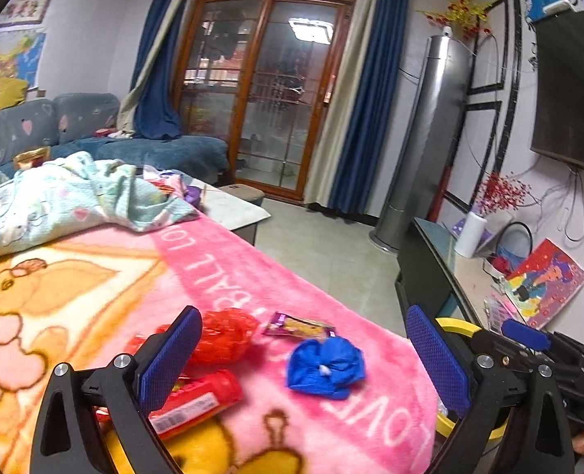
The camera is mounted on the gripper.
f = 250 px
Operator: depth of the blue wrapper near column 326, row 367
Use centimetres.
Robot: 20.9 centimetres
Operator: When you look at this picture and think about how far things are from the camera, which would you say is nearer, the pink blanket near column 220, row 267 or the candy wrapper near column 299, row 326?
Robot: The candy wrapper
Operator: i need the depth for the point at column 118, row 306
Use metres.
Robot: 0.239 metres
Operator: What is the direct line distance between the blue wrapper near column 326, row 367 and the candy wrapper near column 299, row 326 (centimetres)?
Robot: 6.0 centimetres
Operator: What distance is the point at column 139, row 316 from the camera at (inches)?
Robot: 9.4 inches
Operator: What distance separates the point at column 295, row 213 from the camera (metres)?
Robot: 2.174 metres
